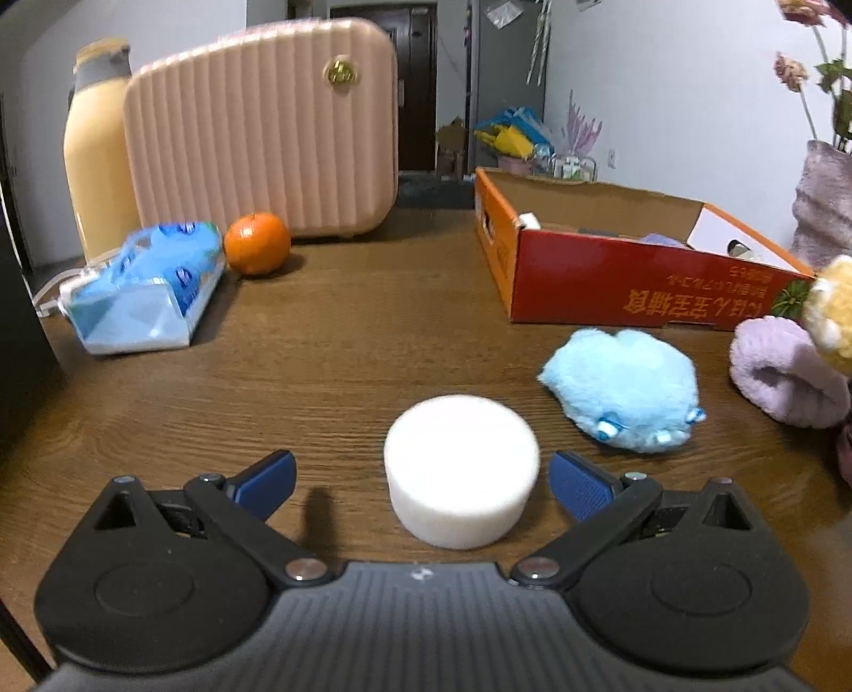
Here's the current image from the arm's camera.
> which direction does the blue plush have to move sideways to be centered in the pic?
A) right
B) left
B
> right or left: where does the pink ribbed case at [261, 128] have to go to get to the white foam cylinder?
A) right
B) left
A
> The white foam cylinder is fixed. To meet it, should the box at [629, 288] go farther from the camera or closer to the camera? Pick one of those two.
A) farther
B) closer
B
> in the frame, does the white foam cylinder sit left or right of the blue tissue pack?
A) left
B) right
B
> Would a finger opening of 3 inches be too small for the white foam cylinder?
A) No
B) Yes
A
> Which horizontal direction in the frame leads the box at [629, 288] to the blue tissue pack?
A) left
B) right
A
> Is the box at [629, 288] farther from the camera or closer to it than the blue plush?
A) farther
B) closer
A
> Against the blue plush, is the box at [629, 288] down or up in the picture?
A) up
B) down
A
